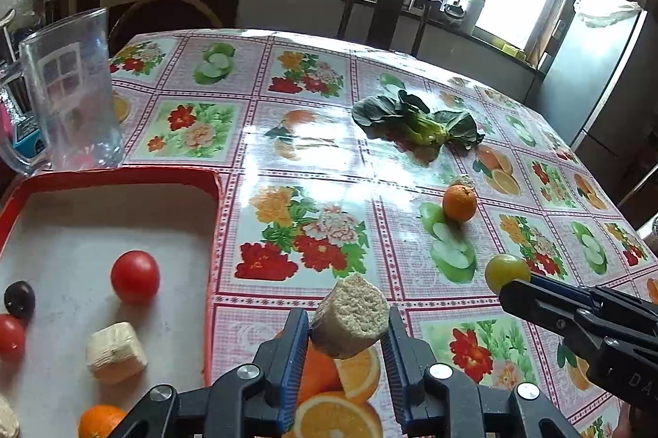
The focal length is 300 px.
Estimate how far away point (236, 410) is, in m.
0.063
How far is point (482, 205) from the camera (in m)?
0.296
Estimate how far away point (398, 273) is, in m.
0.212
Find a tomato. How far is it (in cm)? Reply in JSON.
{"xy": [134, 276], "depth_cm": 13.3}
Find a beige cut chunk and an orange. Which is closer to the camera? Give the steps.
Beige cut chunk: pixel (351, 319), depth ~ 9.8 cm
Orange: pixel (460, 202), depth ~ 25.1 cm
Comparison: 9.8 < 25.1
Answer: beige cut chunk
